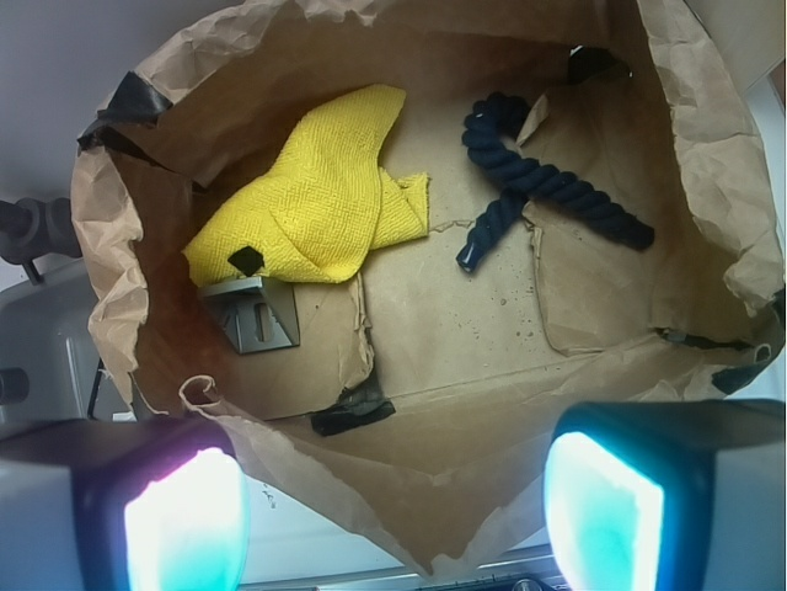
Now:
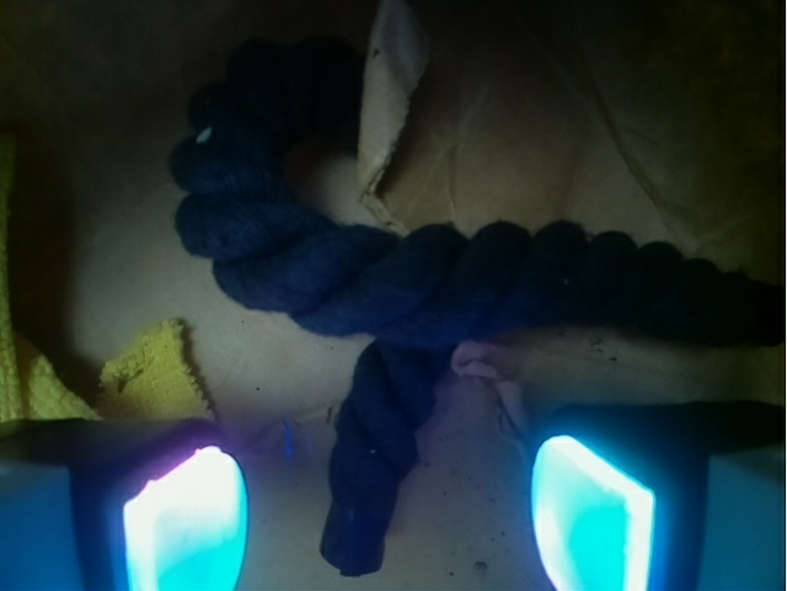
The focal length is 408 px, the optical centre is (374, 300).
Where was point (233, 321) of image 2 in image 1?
[446, 182]
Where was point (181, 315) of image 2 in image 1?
[428, 173]
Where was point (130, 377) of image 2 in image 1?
[404, 187]
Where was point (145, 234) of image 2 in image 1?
[424, 141]
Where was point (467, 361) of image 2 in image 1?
[527, 218]
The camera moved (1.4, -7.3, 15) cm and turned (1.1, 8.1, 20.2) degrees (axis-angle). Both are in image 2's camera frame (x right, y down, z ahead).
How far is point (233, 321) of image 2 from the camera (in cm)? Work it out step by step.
Match in image 1: (446, 182)
Lens distortion: small
Without the rotation = (446, 182) rotated by (-1.1, -8.1, -20.2) degrees = (346, 184)
Disparity in y = 184 - 321 = -137 px
Pixels from centre = 184 - 300 = -116 px
Depth = (focal length * move down - pixels from centre * move ahead) / disparity = (408 * (-7.3) - (-116) * 15) / (-137) = (-2978.4 - (-1740)) / (-137) = -1238.4 / (-137) = 9.0 cm
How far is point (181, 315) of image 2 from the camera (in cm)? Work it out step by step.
Match in image 1: (428, 173)
Lens distortion: small
Without the rotation = (428, 173) rotated by (-1.1, -8.1, -20.2) degrees = (326, 181)
Disparity in x = 326 - 181 = 145 px
Pixels from centre = 326 - 374 = -48 px
Depth = (focal length * move right - pixels from centre * move ahead) / disparity = (408 * 1.4 - (-48) * 15) / 145 = (571.2 - (-720)) / 145 = 1291.2 / 145 = 8.9 cm
